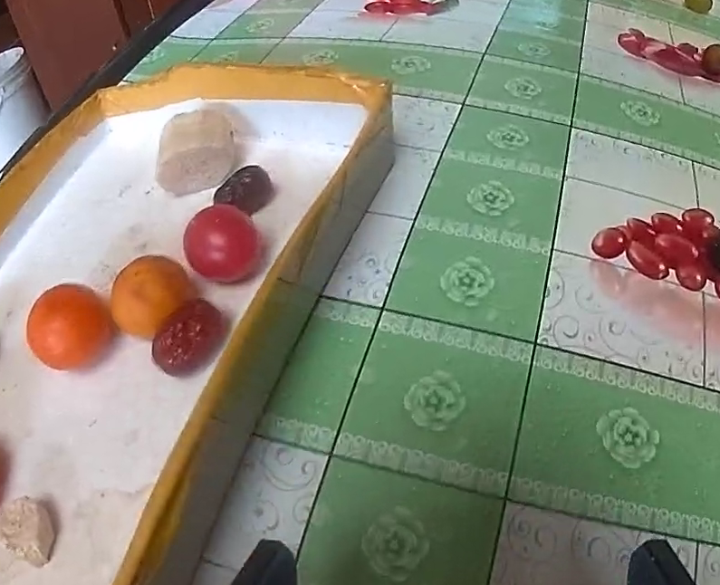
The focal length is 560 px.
Query: closest to cam between the spot at pixel (550, 268) and the spot at pixel (673, 104)?
Result: The spot at pixel (550, 268) is the nearer one.
Query: Between the spot at pixel (418, 177) and the spot at pixel (638, 522), which is nearer the lens?
Result: The spot at pixel (638, 522) is in front.
Query: Depth estimate for the spot at pixel (184, 217), please. Use millimetres.
Result: I'd say 251 mm.
Query: Report the depth value at the spot at pixel (271, 568). Use millimetres.
Result: I'd estimate 96 mm.
Query: What is the depth value of the spot at pixel (508, 183), in millimetres?
Result: Approximately 246 mm.
Query: Straight-line distance, the spot at pixel (638, 522) to the spot at pixel (418, 177), in millimetres?
Result: Estimated: 172 mm.
